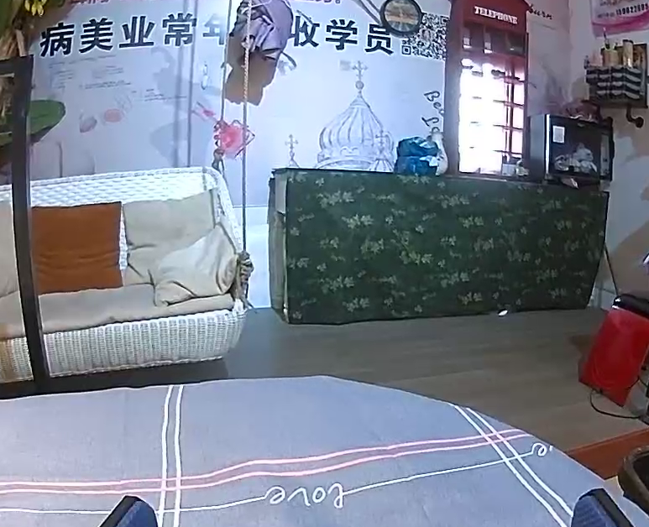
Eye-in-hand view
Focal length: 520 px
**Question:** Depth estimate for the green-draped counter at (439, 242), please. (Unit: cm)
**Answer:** I'd estimate 246.5 cm.

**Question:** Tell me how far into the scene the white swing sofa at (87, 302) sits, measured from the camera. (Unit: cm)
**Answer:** I'd say 152.8 cm.

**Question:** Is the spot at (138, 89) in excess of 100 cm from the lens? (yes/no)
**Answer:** yes

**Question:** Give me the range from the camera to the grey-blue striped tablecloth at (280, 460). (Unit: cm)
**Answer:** The depth is 43.2 cm.

